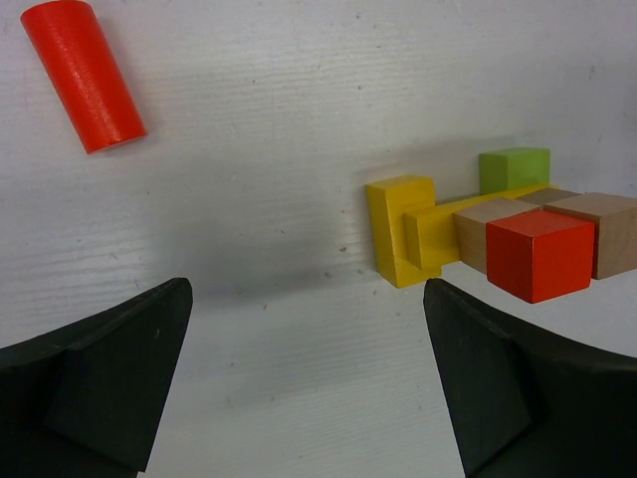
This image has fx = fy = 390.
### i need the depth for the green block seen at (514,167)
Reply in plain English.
194 mm, roughly.

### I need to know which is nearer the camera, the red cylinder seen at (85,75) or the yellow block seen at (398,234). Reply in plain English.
Going with the red cylinder.

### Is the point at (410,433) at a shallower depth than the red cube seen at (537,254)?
no

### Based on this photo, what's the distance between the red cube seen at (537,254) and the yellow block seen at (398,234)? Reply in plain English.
About 64 mm.

